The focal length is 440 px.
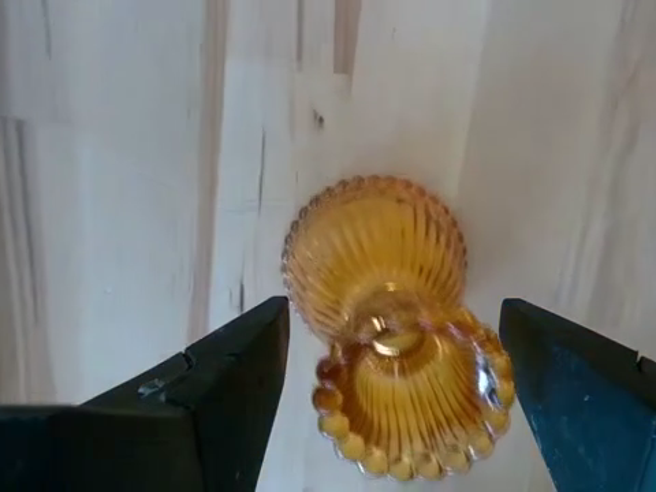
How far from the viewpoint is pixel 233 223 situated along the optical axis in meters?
0.17

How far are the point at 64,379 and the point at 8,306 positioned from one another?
0.03 meters

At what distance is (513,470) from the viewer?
7.36 inches

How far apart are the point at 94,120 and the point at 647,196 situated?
0.665 ft

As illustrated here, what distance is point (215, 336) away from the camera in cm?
8.5

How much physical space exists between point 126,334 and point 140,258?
0.03 m

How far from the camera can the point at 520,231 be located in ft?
0.54

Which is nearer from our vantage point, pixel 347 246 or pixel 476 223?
pixel 347 246

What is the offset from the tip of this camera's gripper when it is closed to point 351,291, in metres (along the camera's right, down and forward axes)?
(-0.011, -0.007, 0.016)

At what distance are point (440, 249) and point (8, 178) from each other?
15.2cm

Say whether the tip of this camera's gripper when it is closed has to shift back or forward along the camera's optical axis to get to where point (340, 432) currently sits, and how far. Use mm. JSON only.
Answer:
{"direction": "back", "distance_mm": 23}

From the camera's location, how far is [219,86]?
6.07 inches

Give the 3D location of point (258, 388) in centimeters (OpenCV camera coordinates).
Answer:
(-1.3, 2.7, 8.5)

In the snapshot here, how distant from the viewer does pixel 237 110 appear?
0.16 m

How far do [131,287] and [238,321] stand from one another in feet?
0.31

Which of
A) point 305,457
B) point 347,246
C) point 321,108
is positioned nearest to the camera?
point 347,246

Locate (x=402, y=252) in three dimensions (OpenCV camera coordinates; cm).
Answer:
(2.3, 0.2, 13.2)

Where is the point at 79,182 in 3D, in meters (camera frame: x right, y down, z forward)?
(-0.087, -0.022, 0.162)

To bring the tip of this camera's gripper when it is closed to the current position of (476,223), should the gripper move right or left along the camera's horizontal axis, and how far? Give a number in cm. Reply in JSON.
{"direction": "right", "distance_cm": 3.8}

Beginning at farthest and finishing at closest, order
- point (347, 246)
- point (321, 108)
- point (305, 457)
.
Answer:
point (305, 457) → point (321, 108) → point (347, 246)

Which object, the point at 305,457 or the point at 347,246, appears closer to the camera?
the point at 347,246

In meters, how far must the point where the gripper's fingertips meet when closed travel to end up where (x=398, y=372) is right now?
0.01

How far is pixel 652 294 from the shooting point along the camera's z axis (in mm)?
168

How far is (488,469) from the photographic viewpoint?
18.7cm

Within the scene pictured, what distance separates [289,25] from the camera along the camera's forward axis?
0.15 meters

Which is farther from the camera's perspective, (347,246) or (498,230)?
(498,230)

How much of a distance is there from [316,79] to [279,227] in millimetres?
53
